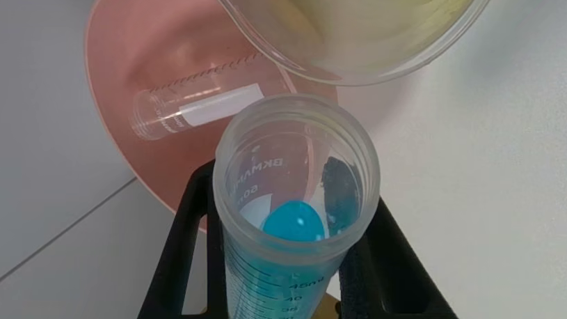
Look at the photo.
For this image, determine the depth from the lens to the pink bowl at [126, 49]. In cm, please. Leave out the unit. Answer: 25.4
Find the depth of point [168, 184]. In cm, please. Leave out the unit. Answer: 27.9
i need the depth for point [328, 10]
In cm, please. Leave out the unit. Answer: 23.7
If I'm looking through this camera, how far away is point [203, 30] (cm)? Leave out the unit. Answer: 25.9
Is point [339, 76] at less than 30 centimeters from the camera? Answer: Yes.
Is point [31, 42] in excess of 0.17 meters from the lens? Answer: Yes.
